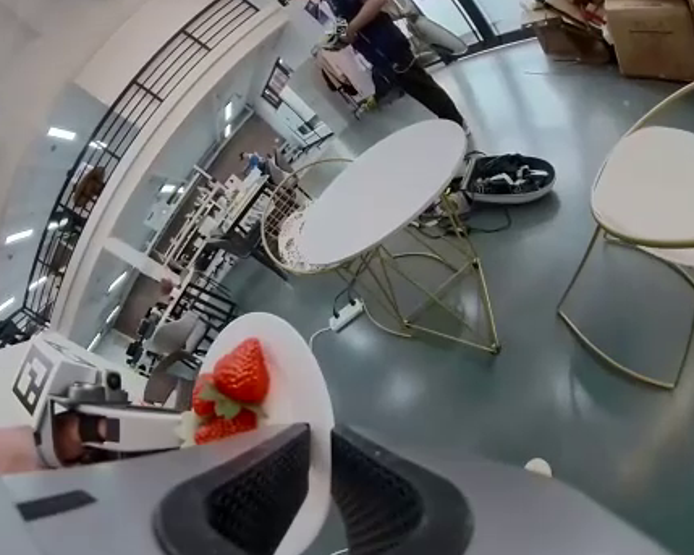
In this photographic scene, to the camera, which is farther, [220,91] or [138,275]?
[138,275]

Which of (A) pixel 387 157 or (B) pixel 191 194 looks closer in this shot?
(A) pixel 387 157

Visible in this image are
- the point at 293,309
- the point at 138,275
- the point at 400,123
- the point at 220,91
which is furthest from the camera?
the point at 138,275

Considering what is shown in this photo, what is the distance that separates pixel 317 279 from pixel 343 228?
4.636ft

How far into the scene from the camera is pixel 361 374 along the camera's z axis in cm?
109.8

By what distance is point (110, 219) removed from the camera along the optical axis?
3.291 metres

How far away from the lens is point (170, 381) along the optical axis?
148.1 cm

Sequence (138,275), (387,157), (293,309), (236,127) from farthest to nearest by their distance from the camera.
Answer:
1. (236,127)
2. (138,275)
3. (293,309)
4. (387,157)

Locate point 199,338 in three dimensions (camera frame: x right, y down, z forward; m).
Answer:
(-1.306, 0.526, 1.892)

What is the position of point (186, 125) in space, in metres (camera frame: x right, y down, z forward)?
(-2.975, -3.055, 3.838)

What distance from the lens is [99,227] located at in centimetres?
320.4

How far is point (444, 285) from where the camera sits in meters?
1.088

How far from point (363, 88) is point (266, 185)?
3.136 m

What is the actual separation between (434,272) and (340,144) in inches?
152.33

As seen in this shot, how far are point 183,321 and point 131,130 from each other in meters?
4.074

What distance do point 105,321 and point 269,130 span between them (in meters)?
6.771

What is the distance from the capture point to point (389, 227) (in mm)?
432

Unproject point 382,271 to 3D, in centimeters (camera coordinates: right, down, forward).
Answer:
(20.8, -3.9, 143.6)

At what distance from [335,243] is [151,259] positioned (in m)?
4.930

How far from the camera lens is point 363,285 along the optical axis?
1485mm

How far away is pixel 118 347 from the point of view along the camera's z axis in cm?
488.7

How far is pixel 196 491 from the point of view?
0.143 feet

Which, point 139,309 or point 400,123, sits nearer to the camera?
point 400,123
